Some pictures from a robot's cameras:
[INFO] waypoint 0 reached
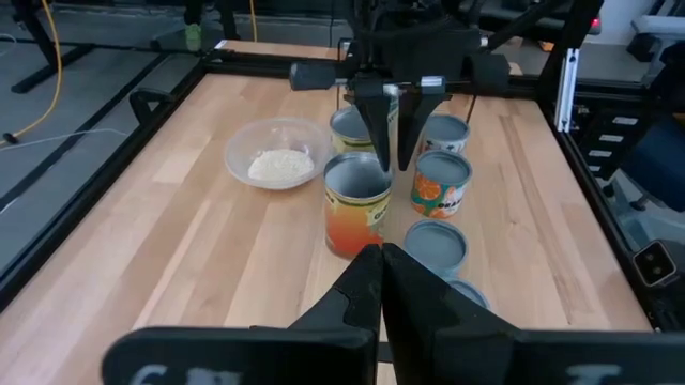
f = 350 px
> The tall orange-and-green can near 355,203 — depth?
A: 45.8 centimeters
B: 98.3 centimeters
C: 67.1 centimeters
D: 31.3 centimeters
D
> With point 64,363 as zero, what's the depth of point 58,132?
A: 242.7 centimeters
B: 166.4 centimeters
B
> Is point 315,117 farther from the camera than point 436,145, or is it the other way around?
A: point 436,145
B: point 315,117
B
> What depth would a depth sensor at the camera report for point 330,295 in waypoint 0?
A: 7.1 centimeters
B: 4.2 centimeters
A
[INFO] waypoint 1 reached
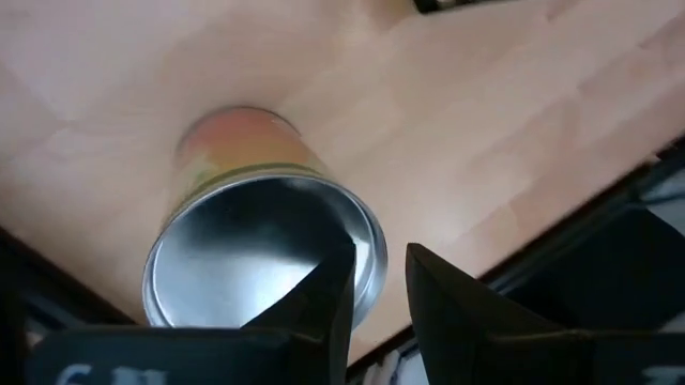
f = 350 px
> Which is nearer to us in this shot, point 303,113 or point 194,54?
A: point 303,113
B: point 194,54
B
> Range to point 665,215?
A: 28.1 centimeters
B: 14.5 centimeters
A
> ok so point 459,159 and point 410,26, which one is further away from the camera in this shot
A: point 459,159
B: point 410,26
A
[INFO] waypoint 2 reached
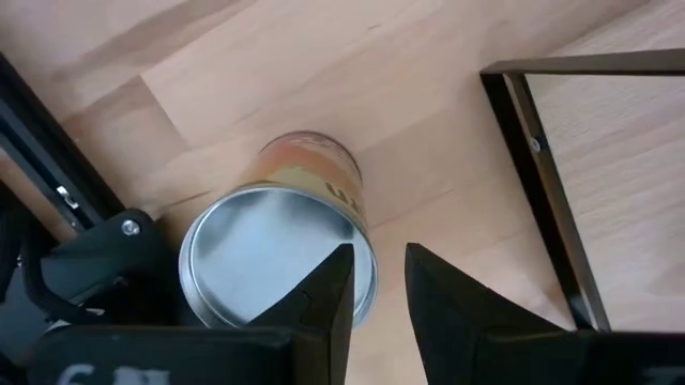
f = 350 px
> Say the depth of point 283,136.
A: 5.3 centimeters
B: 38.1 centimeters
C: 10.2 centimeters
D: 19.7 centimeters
D
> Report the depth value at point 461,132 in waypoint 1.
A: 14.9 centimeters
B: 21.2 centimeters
B
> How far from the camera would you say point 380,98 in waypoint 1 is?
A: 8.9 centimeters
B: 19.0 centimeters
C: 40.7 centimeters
B
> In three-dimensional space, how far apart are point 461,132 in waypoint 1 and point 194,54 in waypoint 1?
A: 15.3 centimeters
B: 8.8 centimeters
A
